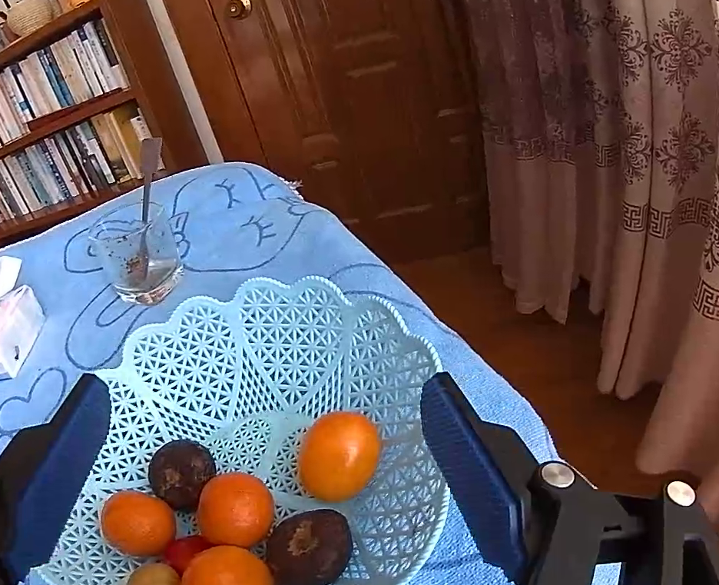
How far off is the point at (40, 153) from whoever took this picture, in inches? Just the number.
45.1

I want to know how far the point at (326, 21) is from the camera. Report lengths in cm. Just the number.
114.6

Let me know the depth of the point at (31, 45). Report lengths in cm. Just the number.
90.8

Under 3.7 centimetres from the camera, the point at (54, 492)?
no

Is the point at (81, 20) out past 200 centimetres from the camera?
no

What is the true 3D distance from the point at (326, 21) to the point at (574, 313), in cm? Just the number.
103.2

